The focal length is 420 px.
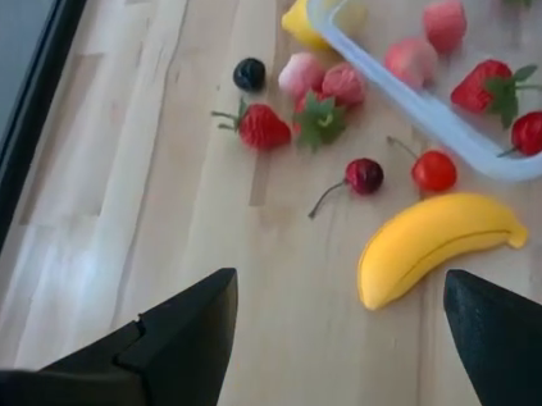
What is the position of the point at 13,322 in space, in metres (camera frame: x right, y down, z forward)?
(-0.204, 0.095, 0.342)

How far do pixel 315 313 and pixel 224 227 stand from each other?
9.0cm

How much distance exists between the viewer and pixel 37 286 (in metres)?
0.345

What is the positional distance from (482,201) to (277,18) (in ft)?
0.742

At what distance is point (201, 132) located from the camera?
0.332 m

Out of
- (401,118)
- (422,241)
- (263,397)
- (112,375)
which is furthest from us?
(401,118)

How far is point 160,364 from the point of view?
0.064 meters

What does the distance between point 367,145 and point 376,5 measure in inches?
4.63

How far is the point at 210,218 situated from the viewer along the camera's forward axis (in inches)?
11.89

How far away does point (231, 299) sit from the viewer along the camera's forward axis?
3.88 inches

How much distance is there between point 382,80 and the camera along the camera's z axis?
0.208m

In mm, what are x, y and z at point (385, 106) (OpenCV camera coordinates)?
(78, -65, 278)

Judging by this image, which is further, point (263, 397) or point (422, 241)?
point (263, 397)

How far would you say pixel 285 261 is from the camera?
26.9cm

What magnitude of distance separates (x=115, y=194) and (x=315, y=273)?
7.20 inches

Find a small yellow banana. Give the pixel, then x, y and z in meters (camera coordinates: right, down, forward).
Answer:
[436, 241], at (0.086, 0.020, 0.208)

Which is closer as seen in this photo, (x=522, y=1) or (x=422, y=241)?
(x=422, y=241)

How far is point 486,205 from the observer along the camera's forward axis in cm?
20.9
